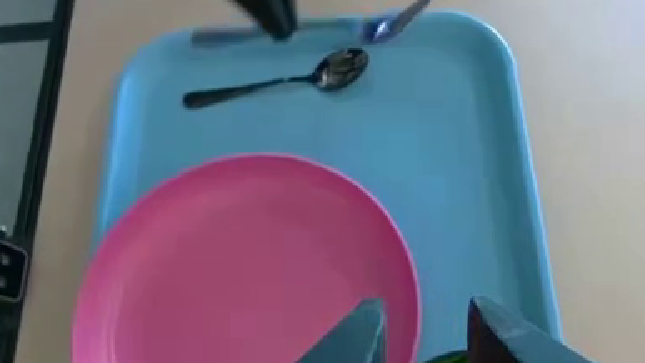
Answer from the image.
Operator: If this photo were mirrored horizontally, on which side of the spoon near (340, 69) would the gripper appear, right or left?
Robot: Left.
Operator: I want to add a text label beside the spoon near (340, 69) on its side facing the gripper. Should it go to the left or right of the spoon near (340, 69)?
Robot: Right.
